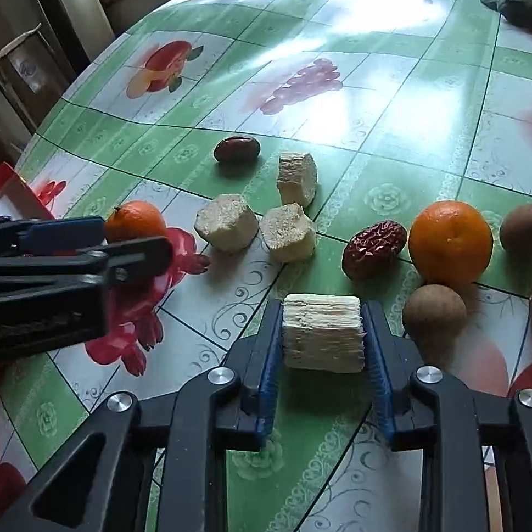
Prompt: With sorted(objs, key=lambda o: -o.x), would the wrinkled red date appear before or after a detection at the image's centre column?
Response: before

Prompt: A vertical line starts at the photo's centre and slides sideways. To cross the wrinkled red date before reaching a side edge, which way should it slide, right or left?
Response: right

